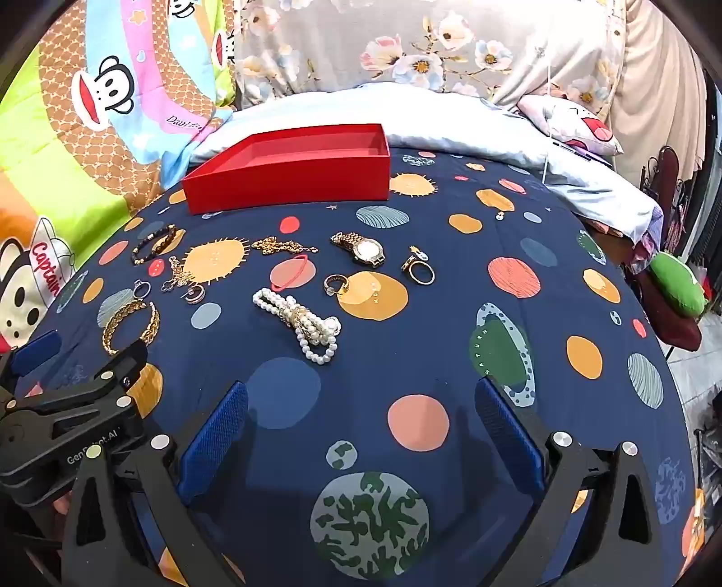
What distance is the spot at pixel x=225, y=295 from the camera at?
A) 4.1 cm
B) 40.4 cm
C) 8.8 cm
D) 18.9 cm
D

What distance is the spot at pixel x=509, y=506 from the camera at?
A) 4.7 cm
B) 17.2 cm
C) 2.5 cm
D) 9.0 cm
D

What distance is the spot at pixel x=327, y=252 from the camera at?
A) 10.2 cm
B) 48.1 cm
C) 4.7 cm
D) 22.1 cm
D

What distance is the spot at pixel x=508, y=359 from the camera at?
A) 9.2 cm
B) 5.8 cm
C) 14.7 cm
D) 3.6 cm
C

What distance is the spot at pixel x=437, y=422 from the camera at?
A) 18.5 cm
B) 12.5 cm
B

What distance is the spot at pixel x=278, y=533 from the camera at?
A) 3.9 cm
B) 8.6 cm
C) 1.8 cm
B

